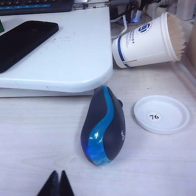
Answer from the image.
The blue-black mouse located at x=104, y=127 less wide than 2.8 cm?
nope
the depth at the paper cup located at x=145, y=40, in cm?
29.4 cm
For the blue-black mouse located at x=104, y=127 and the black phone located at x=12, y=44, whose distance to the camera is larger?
the black phone
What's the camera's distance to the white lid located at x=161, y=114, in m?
0.273 m
